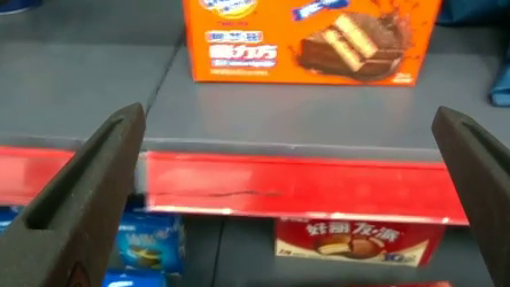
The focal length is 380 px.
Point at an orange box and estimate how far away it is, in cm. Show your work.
Location: (310, 7)
Endpoints: (184, 6), (436, 12)
Apparent size = sqrt((436 - 184)^2 + (12 - 6)^2) = 252 px
True size ≈ 18.7 cm
Distance = focal length * true size / apparent size = 380 * 18.7 / 252 = 28.2 cm
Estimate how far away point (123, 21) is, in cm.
39.8
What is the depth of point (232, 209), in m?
0.264
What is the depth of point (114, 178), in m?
0.097
